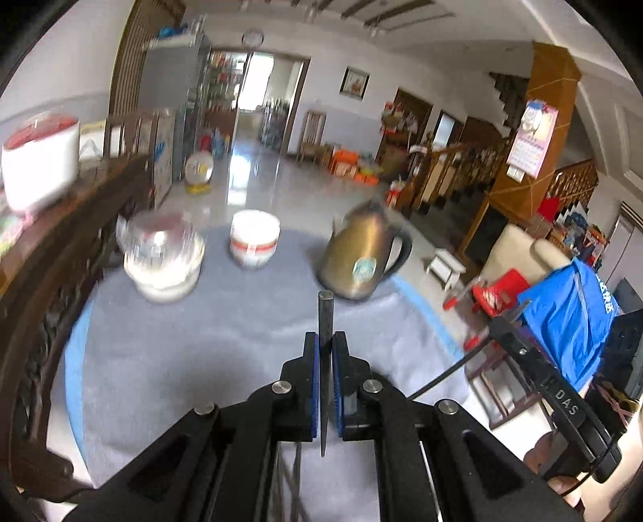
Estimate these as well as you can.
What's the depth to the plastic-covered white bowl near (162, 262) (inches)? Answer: Around 14.9 inches.
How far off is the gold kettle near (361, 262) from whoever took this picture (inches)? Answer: Around 20.8 inches.
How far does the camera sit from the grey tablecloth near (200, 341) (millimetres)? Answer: Around 403 millimetres.
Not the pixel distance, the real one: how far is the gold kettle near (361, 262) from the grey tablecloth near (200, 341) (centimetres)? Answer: Around 36.4 centimetres.
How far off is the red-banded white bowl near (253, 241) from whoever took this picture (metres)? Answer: Around 0.532 metres.
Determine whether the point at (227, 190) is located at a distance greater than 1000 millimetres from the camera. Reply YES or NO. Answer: YES.
